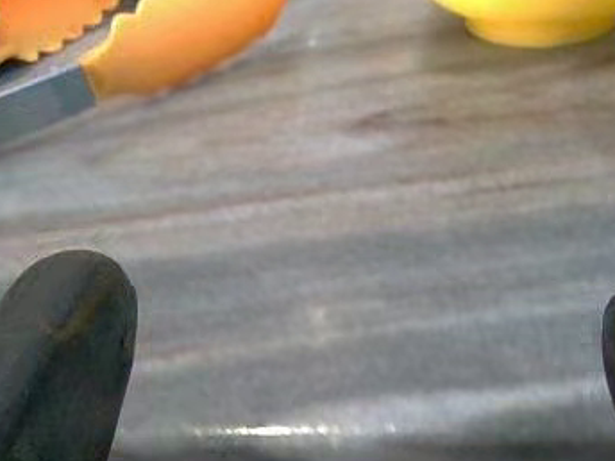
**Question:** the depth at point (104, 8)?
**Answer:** 34.8cm

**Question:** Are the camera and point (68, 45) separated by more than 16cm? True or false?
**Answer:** True

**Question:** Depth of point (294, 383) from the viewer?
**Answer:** 15.8cm

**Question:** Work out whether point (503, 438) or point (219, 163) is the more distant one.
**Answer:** Point (219, 163)

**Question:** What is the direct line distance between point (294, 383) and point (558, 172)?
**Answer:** 10.1cm

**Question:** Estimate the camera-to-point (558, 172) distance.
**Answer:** 20.4cm

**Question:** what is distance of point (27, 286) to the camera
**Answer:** 8.8cm

